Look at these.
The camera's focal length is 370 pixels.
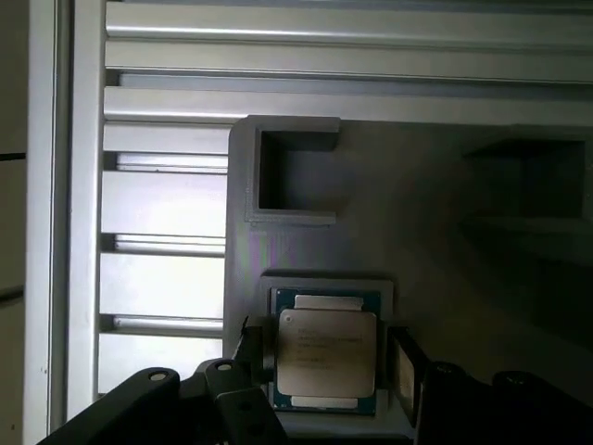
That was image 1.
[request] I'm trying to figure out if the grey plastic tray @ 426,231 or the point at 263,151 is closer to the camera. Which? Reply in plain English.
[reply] Depth-wise, of the grey plastic tray @ 426,231 and the point at 263,151, the nearer is the point at 263,151.
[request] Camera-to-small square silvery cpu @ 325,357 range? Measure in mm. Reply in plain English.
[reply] Along the camera's viewing axis, the small square silvery cpu @ 325,357 is 155 mm out.
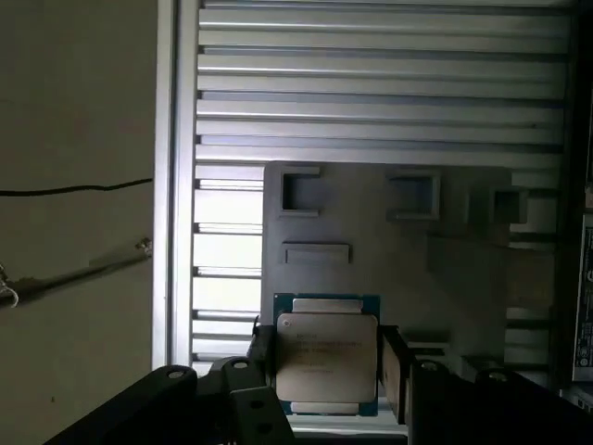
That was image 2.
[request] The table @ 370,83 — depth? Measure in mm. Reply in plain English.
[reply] The table @ 370,83 has a depth from the camera of 323 mm.
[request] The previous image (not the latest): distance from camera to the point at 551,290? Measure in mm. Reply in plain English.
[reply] The photo places the point at 551,290 at a depth of 159 mm.
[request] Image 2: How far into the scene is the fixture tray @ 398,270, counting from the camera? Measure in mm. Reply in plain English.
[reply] Looking through the camera, the fixture tray @ 398,270 is about 323 mm away.
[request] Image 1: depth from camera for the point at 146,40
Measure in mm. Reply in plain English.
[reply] The photo places the point at 146,40 at a depth of 174 mm.
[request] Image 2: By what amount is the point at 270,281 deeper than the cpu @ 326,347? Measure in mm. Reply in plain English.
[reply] The depth of the point at 270,281 exceeds that of the cpu @ 326,347 by 169 mm.
